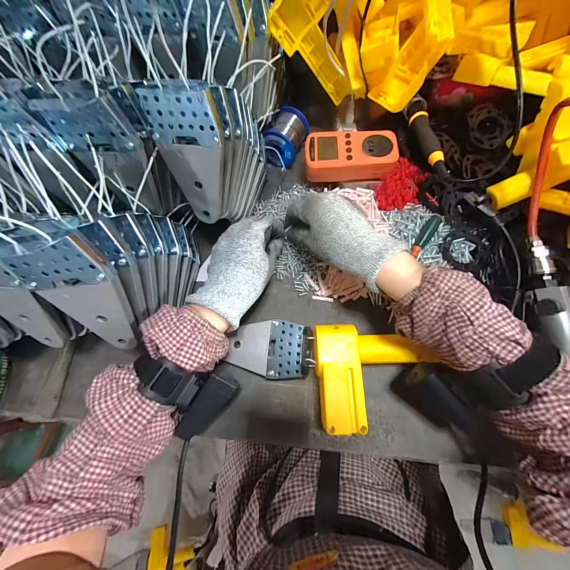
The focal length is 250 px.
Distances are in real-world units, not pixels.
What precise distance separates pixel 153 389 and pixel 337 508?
1.019 feet

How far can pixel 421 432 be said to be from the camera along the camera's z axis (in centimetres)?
29.2

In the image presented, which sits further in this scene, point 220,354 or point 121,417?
point 220,354

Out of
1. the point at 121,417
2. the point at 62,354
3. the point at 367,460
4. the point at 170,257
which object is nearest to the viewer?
the point at 121,417

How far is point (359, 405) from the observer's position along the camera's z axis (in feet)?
0.867

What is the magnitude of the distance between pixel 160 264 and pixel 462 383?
32.9 centimetres

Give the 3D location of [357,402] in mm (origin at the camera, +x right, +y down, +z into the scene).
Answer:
(77, 125, 266)

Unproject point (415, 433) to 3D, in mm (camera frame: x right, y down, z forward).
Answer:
(153, 174, 292)

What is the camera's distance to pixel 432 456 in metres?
0.284

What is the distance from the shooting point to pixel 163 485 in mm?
942

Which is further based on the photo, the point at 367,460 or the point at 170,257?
the point at 367,460

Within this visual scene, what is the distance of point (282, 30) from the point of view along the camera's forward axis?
0.325 m

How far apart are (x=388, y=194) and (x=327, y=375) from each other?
0.862 ft

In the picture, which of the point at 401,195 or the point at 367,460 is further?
the point at 367,460

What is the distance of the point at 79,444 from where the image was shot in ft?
0.697

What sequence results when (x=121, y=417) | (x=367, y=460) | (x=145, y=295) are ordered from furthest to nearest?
(x=367, y=460)
(x=145, y=295)
(x=121, y=417)

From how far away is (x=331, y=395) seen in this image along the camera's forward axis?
0.265 metres

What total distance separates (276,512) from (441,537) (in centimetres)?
23.5

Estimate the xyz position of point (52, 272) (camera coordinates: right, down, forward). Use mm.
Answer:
(-184, -10, 198)

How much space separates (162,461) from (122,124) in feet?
3.770

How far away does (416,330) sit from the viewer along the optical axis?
0.229 meters

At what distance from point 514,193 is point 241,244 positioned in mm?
350

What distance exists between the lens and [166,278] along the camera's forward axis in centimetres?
29.4
